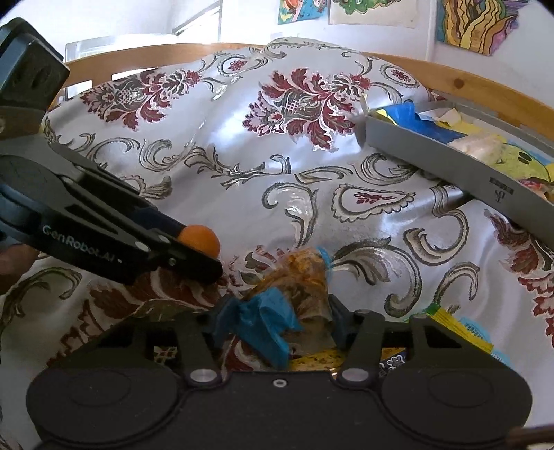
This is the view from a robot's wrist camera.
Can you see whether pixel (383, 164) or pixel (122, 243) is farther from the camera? Pixel (383, 164)
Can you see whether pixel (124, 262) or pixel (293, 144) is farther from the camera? Pixel (293, 144)
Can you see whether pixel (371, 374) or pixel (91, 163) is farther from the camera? Pixel (91, 163)
